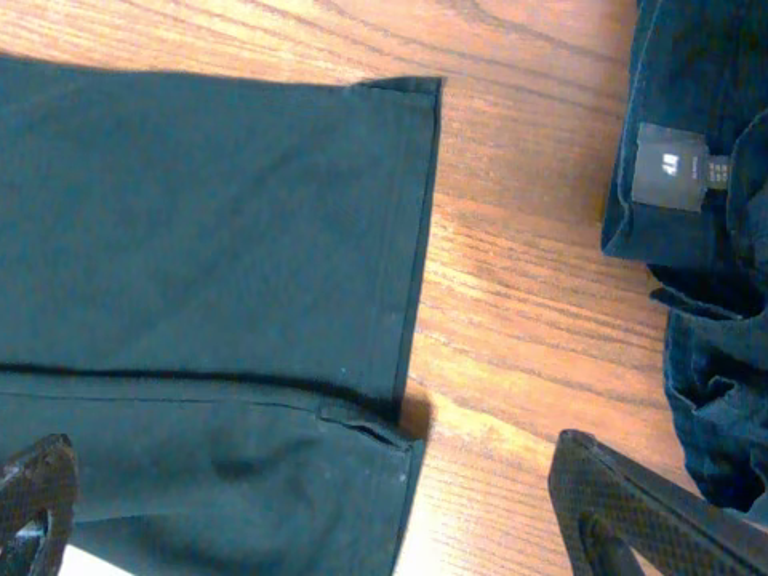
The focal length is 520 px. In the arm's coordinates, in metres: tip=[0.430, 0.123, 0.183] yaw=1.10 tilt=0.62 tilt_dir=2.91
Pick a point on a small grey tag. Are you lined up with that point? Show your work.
Small grey tag: at (674, 167)
Going straight down, the gripper lands at: (368, 409)
Error right in the image ≈ 0.141 m
Error up in the image ≈ 0.112 m
Image right, in the arm's axes = (cos(yaw), sin(yaw)) = (cos(1.10), sin(1.10)) = (0.454, 0.891)
Image up, in the arm's axes = (-sin(yaw), cos(yaw)) = (-0.891, 0.454)
Move = error right · image right + error up · image up = 0.141 · (0.454, 0.891) + 0.112 · (-0.891, 0.454) = (-0.036, 0.176) m
Goal = tip + move = (0.430, 0.123) + (-0.036, 0.176) = (0.394, 0.299) m
Distance to move = √((-0.036)² + 0.176²) = 0.180 m
Lined up (within 0.02 m)? 0.180 ≥ 0.02, so no
